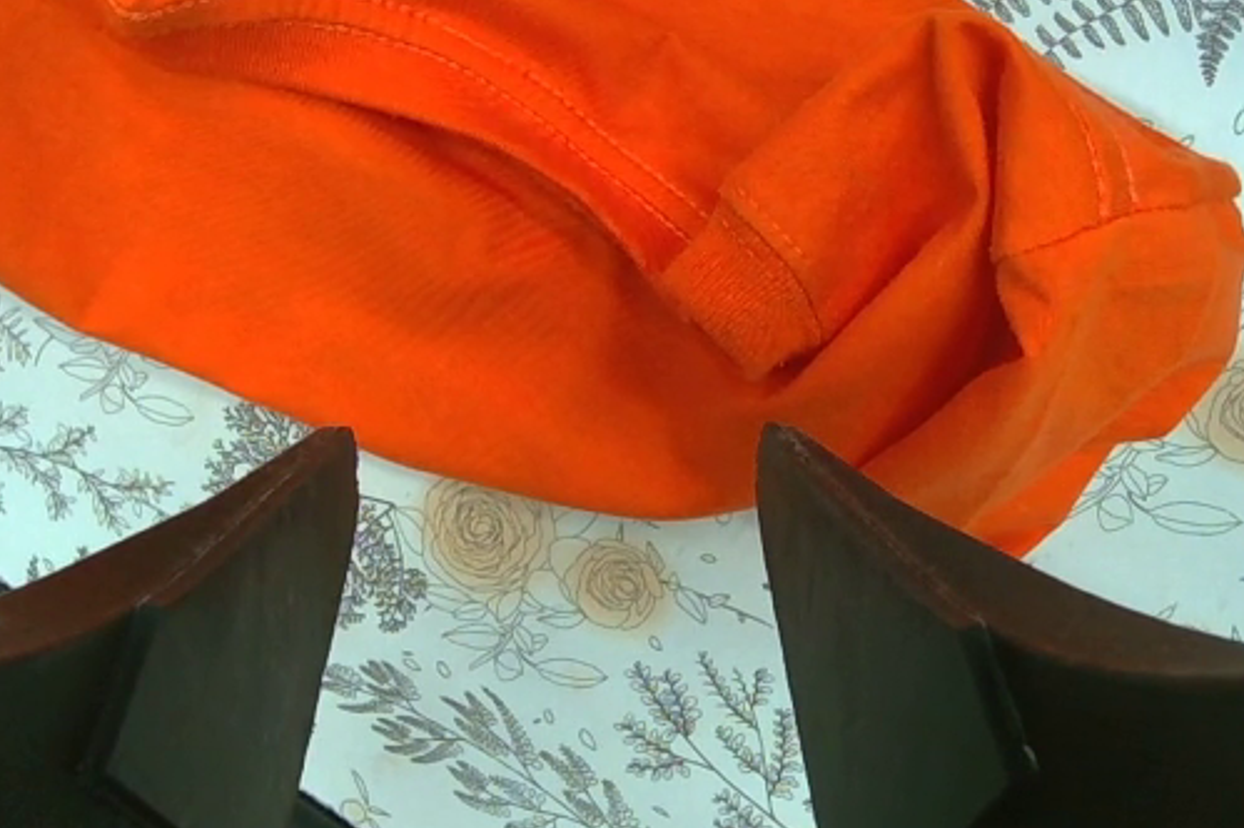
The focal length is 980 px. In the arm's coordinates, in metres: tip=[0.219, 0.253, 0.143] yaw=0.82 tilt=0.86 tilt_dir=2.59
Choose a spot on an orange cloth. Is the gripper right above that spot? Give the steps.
Orange cloth: pixel (417, 76)
Going straight down, the gripper lands at: (648, 385)
Offset right in the image ≈ -0.054 m
Offset up in the image ≈ 0.074 m
Image right, in the arm's axes = (cos(yaw), sin(yaw)) = (cos(0.82), sin(0.82)) = (0.682, 0.731)
Image up, in the arm's axes = (-sin(yaw), cos(yaw)) = (-0.731, 0.682)
Move = offset right × image right + offset up × image up = -0.054 × (0.682, 0.731) + 0.074 × (-0.731, 0.682) = (-0.091, 0.011) m
Target = tip + move = (0.219, 0.253) + (-0.091, 0.011) = (0.128, 0.264) m
Distance to move = √((-0.091)² + 0.011²) = 0.092 m
Lined up (within 0.02 m)? 0.092 ≥ 0.02, so no
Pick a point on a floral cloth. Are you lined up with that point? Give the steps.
Floral cloth: pixel (554, 717)
Going straight down, the gripper lands at: (648, 385)
Offset right in the image ≈ -0.032 m
Offset up in the image ≈ -0.104 m
Image right, in the arm's axes = (cos(yaw), sin(yaw)) = (cos(0.82), sin(0.82)) = (0.682, 0.731)
Image up, in the arm's axes = (-sin(yaw), cos(yaw)) = (-0.731, 0.682)
Move = offset right × image right + offset up × image up = -0.032 × (0.682, 0.731) + (-0.104) × (-0.731, 0.682) = (0.054, -0.094) m
Target = tip + move = (0.219, 0.253) + (0.054, -0.094) = (0.273, 0.159) m
Distance to move = √(0.054² + (-0.094)²) = 0.108 m
Lined up (within 0.02 m)? 0.108 ≥ 0.02, so no
